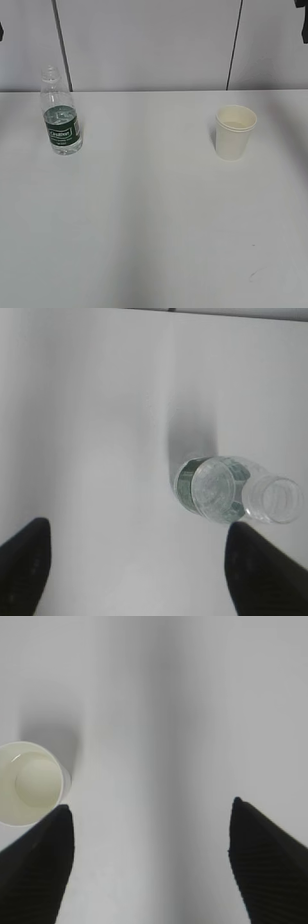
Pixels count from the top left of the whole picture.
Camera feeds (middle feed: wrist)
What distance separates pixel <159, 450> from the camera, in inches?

Estimated at 15.0 in.

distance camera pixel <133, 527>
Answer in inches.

Roughly 14.5 in from the viewpoint.

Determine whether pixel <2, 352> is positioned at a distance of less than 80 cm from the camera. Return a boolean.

True

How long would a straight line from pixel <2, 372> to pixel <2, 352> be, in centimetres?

It comes to 2.4 cm.

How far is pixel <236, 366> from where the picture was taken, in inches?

Its depth is about 15.8 in.

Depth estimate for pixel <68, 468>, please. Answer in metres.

Close to 0.364 m.

